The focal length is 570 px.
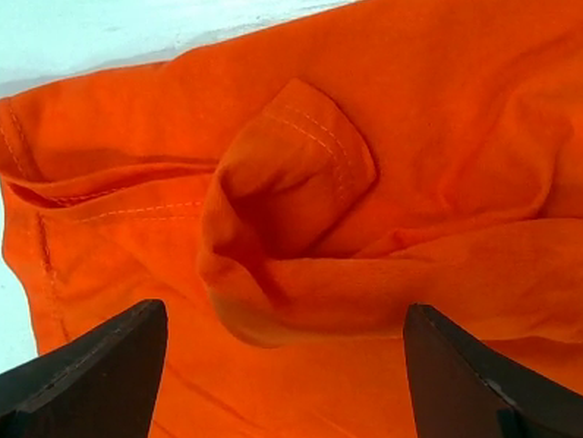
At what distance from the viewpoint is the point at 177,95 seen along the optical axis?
213 mm

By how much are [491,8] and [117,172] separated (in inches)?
5.66

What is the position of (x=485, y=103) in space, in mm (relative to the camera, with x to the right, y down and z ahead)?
(65, -38, 191)

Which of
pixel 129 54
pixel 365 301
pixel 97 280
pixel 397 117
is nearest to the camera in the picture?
pixel 365 301

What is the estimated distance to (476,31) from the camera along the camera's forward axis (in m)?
0.18

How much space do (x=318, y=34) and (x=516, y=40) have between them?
0.07m

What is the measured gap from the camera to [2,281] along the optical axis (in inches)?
10.34

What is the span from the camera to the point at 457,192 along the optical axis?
200mm

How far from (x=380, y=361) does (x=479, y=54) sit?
0.12m

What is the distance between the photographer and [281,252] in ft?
0.68

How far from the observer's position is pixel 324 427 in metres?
0.24

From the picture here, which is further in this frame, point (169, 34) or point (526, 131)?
point (169, 34)

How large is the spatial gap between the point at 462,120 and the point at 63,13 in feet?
0.51

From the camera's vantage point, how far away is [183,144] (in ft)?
0.72

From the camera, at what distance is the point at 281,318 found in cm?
17.1

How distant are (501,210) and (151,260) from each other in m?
0.14

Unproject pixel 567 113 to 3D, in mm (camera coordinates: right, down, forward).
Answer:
(88, -34, 182)

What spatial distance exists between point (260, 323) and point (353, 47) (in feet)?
0.32

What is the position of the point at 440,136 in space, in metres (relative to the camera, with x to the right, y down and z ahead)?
(0.051, -0.028, 0.198)

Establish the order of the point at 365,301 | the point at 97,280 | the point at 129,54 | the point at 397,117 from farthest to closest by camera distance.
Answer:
the point at 97,280, the point at 129,54, the point at 397,117, the point at 365,301

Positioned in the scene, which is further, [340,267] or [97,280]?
[97,280]

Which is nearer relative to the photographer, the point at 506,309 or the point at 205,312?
the point at 506,309

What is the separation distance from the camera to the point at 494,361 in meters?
0.10
